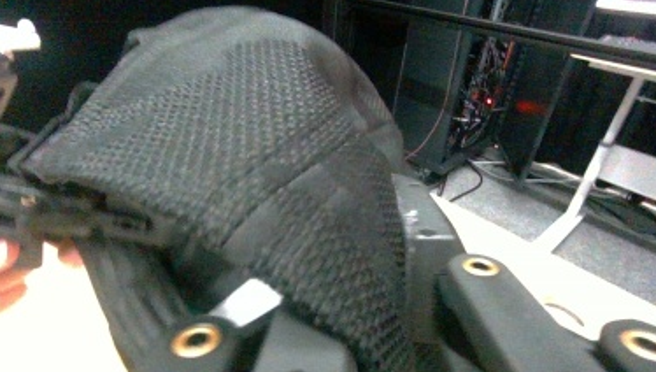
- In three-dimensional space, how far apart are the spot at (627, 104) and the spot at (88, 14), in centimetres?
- 170.3 cm
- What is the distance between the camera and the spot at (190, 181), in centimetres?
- 6.8 cm
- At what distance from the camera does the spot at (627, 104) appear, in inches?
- 51.8 in
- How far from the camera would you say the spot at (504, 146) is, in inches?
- 77.6 in
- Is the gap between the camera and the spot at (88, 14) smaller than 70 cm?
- no
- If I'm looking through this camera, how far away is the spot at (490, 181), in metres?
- 1.925 m
